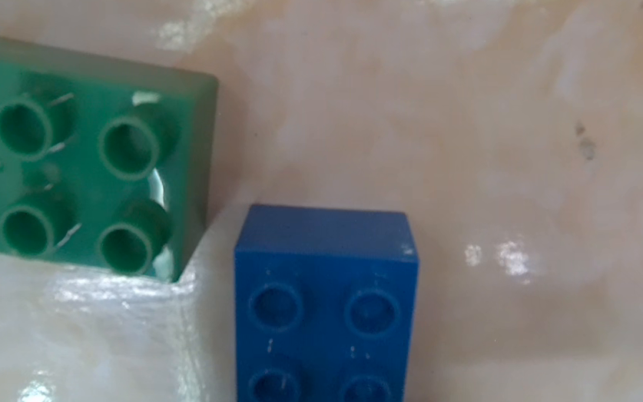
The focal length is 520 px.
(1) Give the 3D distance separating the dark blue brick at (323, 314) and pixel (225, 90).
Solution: Close to 4.3 centimetres.
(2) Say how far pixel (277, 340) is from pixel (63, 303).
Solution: Approximately 5.4 centimetres.
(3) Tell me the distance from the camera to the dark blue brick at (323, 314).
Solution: Around 9.1 centimetres.
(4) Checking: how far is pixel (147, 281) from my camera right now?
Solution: The camera is 11.1 centimetres from pixel (147, 281).
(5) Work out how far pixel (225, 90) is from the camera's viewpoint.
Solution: Looks like 9.8 centimetres.
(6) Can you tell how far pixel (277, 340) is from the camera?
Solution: 9.3 centimetres or so.
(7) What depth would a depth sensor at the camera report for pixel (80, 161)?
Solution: That's 8.2 centimetres.
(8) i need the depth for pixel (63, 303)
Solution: I'd estimate 11.3 centimetres.
